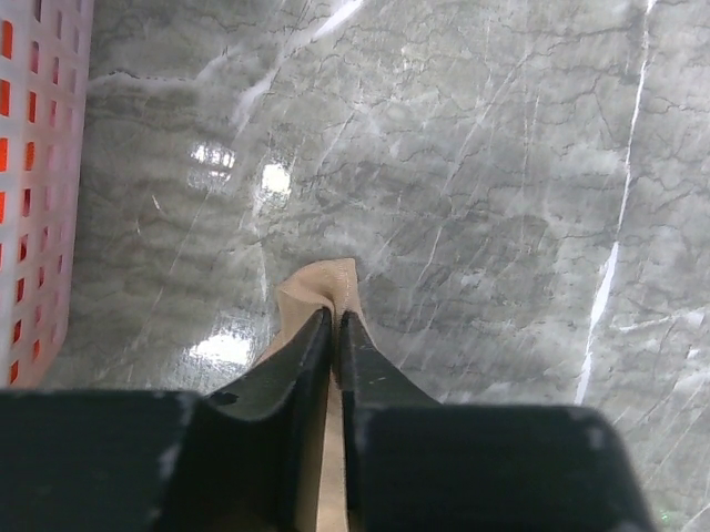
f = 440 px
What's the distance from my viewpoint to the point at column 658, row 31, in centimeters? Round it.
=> 15 centimeters
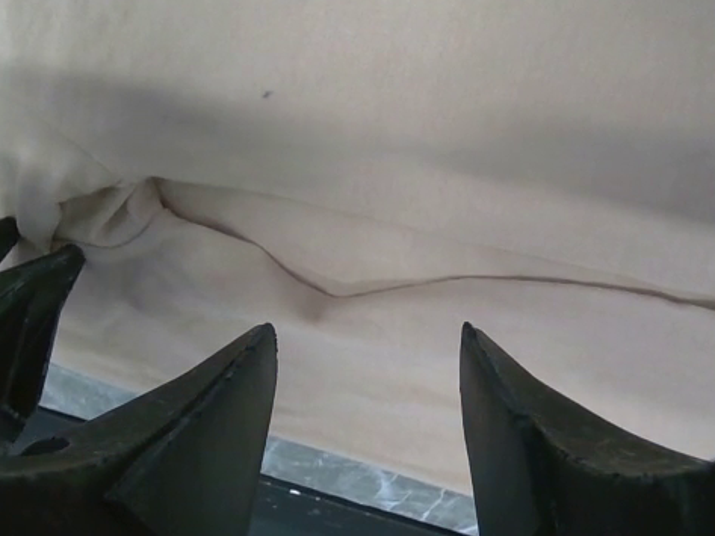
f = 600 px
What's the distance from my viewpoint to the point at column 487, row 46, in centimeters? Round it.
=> 18 centimeters
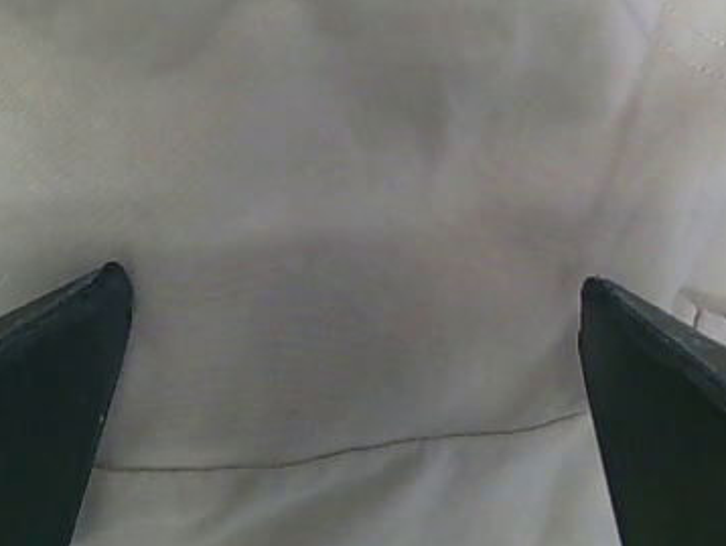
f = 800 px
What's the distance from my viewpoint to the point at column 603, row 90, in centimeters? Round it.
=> 16 centimeters
